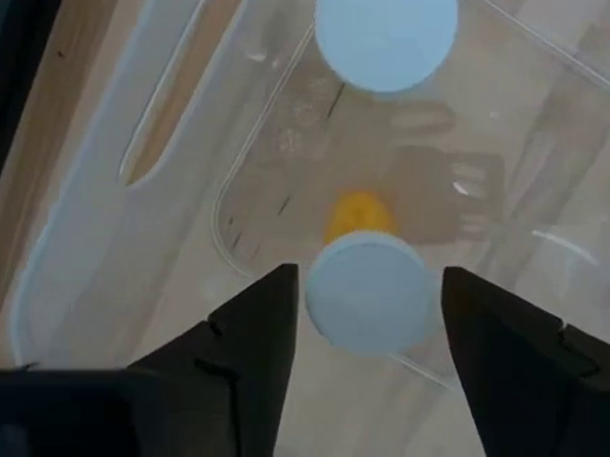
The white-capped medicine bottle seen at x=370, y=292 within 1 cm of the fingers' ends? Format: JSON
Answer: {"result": false}
